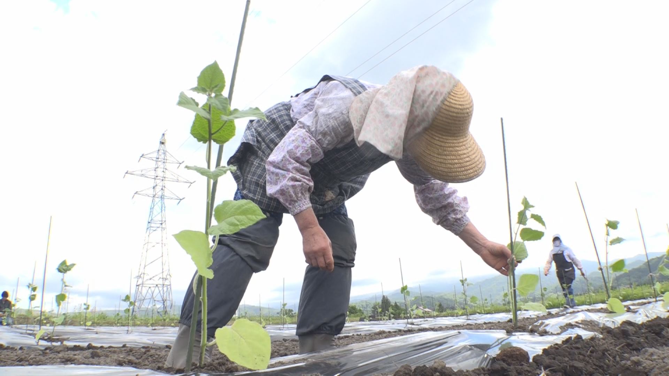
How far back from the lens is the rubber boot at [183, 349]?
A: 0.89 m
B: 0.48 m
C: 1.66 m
C
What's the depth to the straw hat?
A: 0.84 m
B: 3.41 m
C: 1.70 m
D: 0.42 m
C
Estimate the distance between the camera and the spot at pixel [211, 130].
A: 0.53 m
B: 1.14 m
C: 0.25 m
B
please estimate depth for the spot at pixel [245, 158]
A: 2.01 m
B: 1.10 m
A
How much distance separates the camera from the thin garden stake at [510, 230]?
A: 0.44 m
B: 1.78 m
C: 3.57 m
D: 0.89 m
B
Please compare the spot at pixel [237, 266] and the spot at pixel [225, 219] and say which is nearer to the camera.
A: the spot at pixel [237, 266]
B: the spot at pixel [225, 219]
B
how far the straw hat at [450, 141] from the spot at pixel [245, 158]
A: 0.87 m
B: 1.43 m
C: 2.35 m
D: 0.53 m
A
